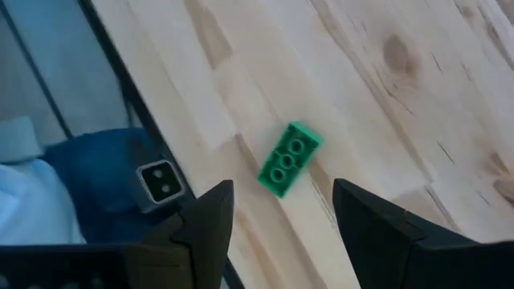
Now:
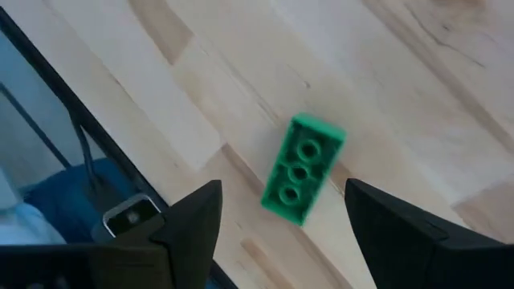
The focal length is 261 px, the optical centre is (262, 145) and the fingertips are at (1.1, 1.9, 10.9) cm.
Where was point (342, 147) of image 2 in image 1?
[318, 149]
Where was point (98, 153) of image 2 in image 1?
[136, 123]
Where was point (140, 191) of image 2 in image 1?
[164, 158]
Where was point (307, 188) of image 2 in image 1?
[290, 172]
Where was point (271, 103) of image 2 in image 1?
[277, 111]
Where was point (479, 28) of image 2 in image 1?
[414, 90]
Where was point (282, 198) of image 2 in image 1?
[271, 176]
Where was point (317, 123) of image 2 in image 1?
[305, 129]
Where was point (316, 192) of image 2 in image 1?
[296, 176]
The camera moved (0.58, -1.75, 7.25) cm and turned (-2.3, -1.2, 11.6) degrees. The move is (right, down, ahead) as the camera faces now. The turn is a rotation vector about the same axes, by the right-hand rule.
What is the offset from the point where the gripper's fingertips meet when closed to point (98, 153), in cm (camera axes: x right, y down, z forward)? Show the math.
Same point in image 1: (136, 123)
Lens distortion: small
With the camera's turn undone = (136, 123) rotated by (2.3, 1.2, -11.6) degrees = (139, 138)
Disparity in x = 139 - 98 = 41 px
Pixels from centre = 139 - 262 = -123 px
Depth = (focal length * move right - pixels from centre * move ahead) / disparity = (261 * 0.58 - (-123) * 7.25) / 41 = (151.38 - (-891.75)) / 41 = 1043.13 / 41 = 25.4 cm
Right of the camera = (x - centre x) * depth / focal length = (98 - 262) * 25.4 / 261 = -16.0 cm
Down from the camera = (y - centre y) * depth / focal length = (153 - 145) * 25.4 / 261 = 0.8 cm
From the fingertips = (right, down, depth) - fingertips = (-16.0, 0.8, 25.4) - (1.1, 1.9, 10.9) = (-17.1, -1.1, 14.5) cm
Between the fingers? no
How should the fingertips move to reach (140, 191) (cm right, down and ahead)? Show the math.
Same point in image 1: (164, 158)
Lens distortion: small
With the camera's turn undone = (164, 158) rotated by (2.3, 1.2, -11.6) degrees = (174, 166)
Disparity in x = 174 - 140 = 34 px
Pixels from centre = 174 - 262 = -88 px
Depth = (focal length * move right - pixels from centre * move ahead) / disparity = (261 * 0.58 - (-88) * 7.25) / 34 = (151.38 - (-638)) / 34 = 789.38 / 34 = 23.2 cm
Right of the camera = (x - centre x) * depth / focal length = (140 - 262) * 23.2 / 261 = -10.8 cm
Down from the camera = (y - centre y) * depth / focal length = (191 - 145) * 23.2 / 261 = 4.1 cm
From the fingertips = (right, down, depth) - fingertips = (-10.8, 4.1, 23.2) - (1.1, 1.9, 10.9) = (-11.9, 2.2, 12.3) cm
Between the fingers? no
